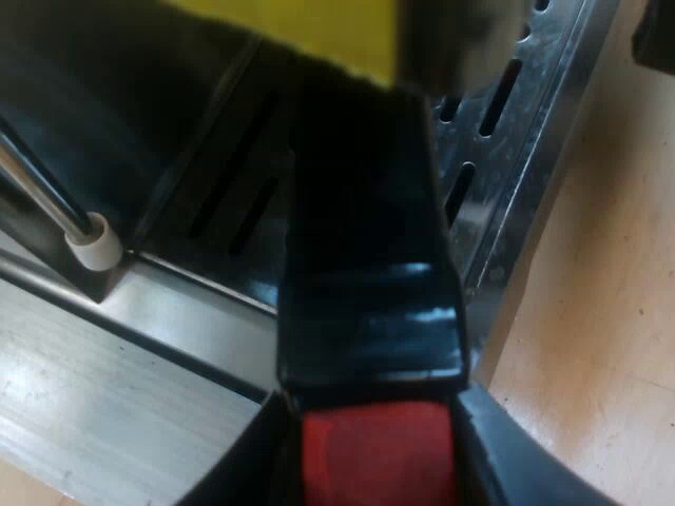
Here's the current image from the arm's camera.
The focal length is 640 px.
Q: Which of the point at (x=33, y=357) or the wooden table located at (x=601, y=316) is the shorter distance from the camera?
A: The point at (x=33, y=357)
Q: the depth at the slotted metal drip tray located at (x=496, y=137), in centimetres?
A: Roughly 23.4 centimetres
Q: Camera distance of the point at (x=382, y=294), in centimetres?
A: Roughly 8.8 centimetres
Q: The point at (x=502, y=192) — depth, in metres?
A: Roughly 0.227 metres
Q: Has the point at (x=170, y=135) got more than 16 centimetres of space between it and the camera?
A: Yes
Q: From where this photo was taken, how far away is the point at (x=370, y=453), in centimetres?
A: Roughly 8.4 centimetres
